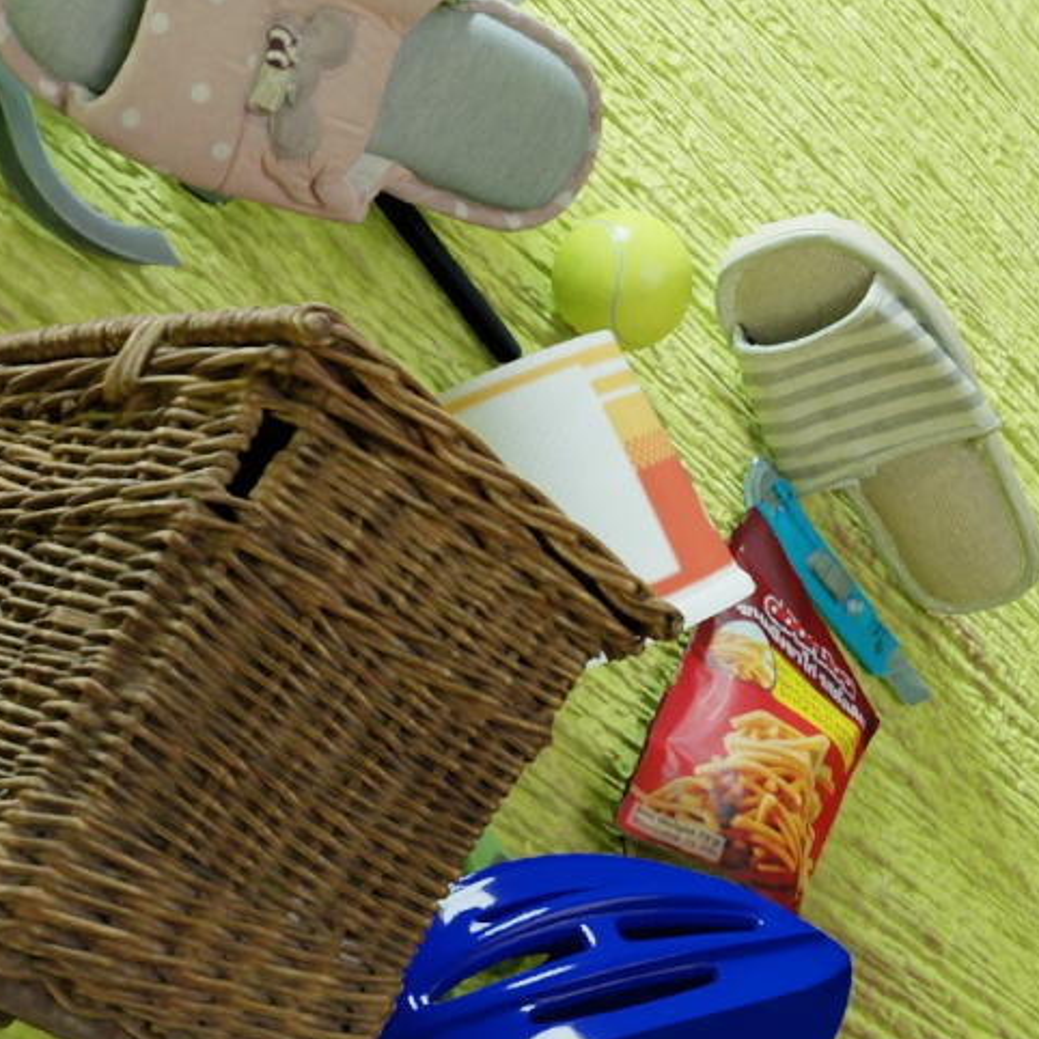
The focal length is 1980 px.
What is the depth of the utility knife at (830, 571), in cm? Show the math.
Edge pixels: (747, 468), (912, 705)
Actual span across the view: about 15.2 cm
Span in pixels = sqrt((912 - 747)^2 + (705 - 468)^2) = 289 px
Distance = focal length * actual span / span in pixels = 1980 * 15.2 / 289 = 104.1 cm
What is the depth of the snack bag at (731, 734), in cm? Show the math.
Edge pixels: (768, 522), (630, 848)
Actual span across the view: about 17.1 cm
Span in pixels = sqrt((768 - 630)^2 + (848 - 522)^2) = 354 px
Distance = focal length * actual span / span in pixels = 1980 * 17.1 / 354 = 95.6 cm
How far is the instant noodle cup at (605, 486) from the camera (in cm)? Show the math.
Edge pixels: (509, 361), (754, 589)
Actual span across the view: about 13.8 cm
Span in pixels = sqrt((754 - 509)^2 + (589 - 361)^2) = 335 px
Distance = focal length * actual span / span in pixels = 1980 * 13.8 / 335 = 81.6 cm
